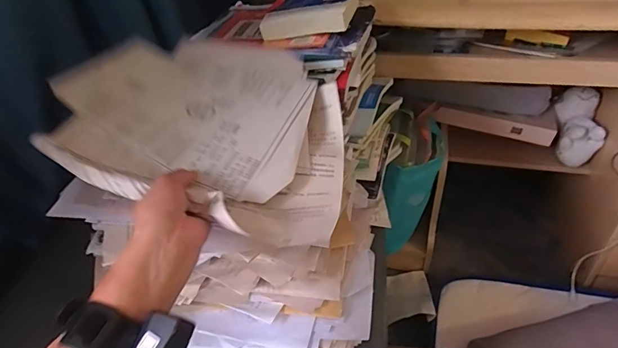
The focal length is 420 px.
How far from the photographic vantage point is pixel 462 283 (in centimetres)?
104.8

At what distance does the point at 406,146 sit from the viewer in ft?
2.928

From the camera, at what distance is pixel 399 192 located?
92.2 cm

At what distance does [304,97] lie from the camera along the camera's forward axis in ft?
1.637

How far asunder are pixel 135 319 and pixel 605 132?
1083 mm

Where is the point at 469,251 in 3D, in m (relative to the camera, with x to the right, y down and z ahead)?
(0.458, 0.220, 1.184)

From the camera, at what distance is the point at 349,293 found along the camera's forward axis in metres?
0.553

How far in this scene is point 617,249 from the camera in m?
0.936

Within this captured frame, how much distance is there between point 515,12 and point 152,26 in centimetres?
66.1

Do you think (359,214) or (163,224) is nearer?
(163,224)

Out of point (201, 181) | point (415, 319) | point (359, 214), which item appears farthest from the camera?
point (415, 319)

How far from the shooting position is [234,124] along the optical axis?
0.484 m

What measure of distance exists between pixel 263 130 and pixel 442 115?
69.9 centimetres

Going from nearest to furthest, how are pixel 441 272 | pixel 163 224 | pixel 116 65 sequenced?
pixel 163 224 < pixel 116 65 < pixel 441 272

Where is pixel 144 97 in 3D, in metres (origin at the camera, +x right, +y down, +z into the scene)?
(-0.198, -0.092, 0.501)

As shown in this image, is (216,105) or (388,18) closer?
(216,105)

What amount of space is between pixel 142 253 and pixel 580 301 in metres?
1.021

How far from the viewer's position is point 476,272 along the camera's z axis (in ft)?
3.808

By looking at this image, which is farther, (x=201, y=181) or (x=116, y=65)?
(x=116, y=65)

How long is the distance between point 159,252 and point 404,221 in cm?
75.2

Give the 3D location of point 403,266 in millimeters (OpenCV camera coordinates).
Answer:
(251, 247, 1108)

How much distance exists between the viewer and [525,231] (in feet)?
3.797

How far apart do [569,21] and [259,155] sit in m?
0.565
